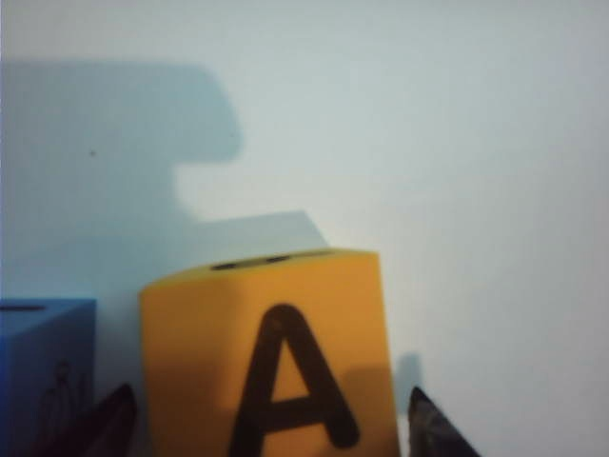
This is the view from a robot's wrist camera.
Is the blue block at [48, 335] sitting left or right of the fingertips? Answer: left
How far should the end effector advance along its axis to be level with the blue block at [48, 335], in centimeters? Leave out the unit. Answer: 0.8
